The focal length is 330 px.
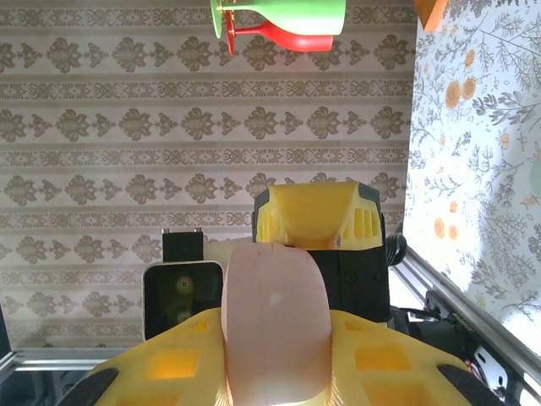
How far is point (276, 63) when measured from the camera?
27.00 inches

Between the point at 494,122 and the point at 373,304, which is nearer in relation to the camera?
the point at 373,304

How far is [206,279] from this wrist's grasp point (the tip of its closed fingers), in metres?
0.089

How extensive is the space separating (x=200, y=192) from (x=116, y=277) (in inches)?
11.64

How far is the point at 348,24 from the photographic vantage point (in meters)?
0.669

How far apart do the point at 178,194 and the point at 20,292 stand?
46.3 cm

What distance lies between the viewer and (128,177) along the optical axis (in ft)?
2.407

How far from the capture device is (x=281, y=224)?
0.358ft

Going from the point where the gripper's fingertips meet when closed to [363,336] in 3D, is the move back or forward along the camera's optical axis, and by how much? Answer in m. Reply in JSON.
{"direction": "back", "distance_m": 0.019}

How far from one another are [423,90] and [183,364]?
24.42 inches

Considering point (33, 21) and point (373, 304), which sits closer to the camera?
point (373, 304)

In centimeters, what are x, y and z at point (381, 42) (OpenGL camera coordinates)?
(22.4, 33.0, -67.5)

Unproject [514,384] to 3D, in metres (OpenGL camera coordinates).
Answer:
(0.265, -0.199, -0.358)

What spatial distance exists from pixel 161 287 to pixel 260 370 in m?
0.111

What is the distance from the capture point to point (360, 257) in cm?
16.6

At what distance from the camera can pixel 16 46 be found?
0.672 metres

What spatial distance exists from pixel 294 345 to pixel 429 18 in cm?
59.0

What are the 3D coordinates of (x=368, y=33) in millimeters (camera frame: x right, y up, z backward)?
(197, 347, -672)

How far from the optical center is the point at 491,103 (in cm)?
39.2

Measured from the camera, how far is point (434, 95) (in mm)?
535

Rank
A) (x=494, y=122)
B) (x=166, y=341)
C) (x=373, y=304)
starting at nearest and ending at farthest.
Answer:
(x=166, y=341) < (x=373, y=304) < (x=494, y=122)

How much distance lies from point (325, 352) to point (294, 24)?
1.472 ft

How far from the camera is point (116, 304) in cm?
80.1

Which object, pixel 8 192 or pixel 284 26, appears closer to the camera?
pixel 284 26

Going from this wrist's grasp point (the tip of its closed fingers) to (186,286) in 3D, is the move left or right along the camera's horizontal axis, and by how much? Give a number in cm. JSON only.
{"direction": "left", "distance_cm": 4.6}

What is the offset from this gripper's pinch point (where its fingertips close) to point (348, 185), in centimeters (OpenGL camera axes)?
(2.6, 4.2, -2.5)

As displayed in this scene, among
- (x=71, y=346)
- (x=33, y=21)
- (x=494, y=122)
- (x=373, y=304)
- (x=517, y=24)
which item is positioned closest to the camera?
(x=373, y=304)
